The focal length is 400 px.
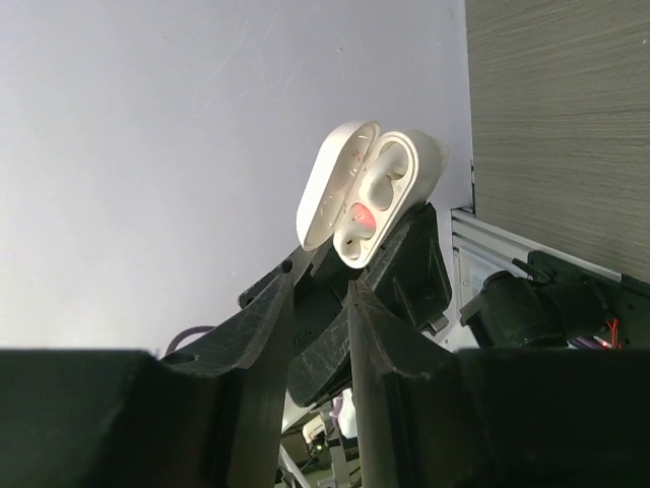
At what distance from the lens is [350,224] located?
6.57 inches

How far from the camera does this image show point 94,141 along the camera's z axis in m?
0.568

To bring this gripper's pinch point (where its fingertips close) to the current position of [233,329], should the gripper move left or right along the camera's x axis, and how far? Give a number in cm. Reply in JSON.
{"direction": "left", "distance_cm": 1.9}

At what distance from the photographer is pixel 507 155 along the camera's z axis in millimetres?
535

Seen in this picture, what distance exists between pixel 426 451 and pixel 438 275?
0.154 metres

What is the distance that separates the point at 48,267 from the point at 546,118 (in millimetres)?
721

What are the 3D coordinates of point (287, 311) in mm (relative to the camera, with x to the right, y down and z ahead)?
(-13, 23, 132)

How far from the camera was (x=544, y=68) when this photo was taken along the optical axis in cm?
43.9

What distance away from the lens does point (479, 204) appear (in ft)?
2.058

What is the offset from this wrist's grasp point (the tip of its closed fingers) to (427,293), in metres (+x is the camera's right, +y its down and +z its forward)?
(0.055, 0.008, 0.059)

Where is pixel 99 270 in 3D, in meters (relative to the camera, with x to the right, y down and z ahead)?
(-0.359, 0.043, 0.623)

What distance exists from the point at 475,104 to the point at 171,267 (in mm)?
534

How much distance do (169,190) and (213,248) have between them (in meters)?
0.114

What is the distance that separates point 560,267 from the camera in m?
0.473

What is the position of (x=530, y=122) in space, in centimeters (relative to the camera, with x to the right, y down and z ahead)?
(24.8, -14.7, 47.9)

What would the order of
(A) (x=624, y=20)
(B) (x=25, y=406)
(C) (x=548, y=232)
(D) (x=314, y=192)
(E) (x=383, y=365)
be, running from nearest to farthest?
(B) (x=25, y=406) < (E) (x=383, y=365) < (D) (x=314, y=192) < (A) (x=624, y=20) < (C) (x=548, y=232)

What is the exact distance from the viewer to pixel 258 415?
0.078 m

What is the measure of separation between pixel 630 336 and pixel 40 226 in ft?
2.513

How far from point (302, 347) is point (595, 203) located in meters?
0.367

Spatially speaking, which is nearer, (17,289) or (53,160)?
(53,160)

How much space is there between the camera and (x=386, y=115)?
2.126ft

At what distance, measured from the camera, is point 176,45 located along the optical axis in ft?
1.827

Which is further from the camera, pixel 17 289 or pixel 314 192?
pixel 17 289

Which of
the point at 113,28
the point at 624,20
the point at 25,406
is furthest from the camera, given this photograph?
the point at 113,28

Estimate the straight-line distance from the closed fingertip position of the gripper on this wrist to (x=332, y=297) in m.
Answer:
0.076

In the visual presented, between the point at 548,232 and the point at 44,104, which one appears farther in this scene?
the point at 44,104

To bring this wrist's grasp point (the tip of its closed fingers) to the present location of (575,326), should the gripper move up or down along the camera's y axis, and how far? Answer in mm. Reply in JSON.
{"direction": "down", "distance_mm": 67}
